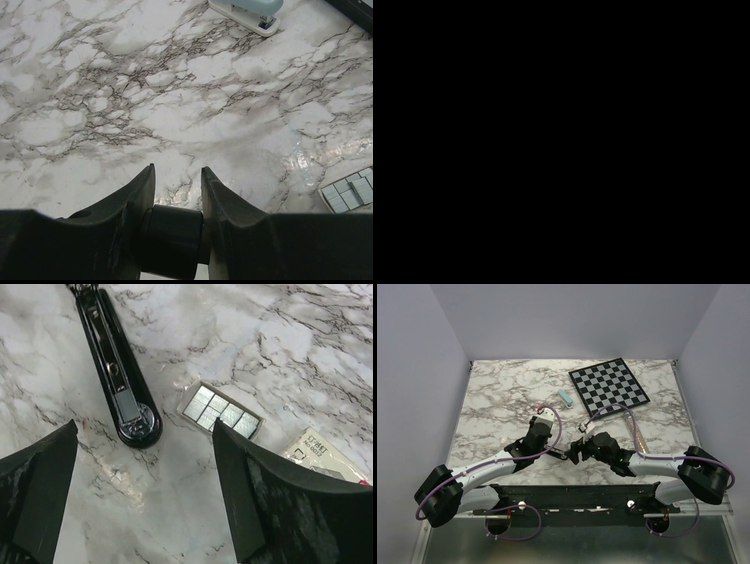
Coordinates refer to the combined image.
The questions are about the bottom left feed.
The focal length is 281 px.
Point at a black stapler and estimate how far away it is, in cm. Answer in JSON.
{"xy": [112, 357], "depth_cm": 22.2}
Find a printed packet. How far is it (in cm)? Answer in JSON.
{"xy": [325, 456], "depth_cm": 17.8}
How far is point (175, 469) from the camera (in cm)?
21.3
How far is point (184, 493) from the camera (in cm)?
20.7
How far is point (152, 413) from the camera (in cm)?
21.7
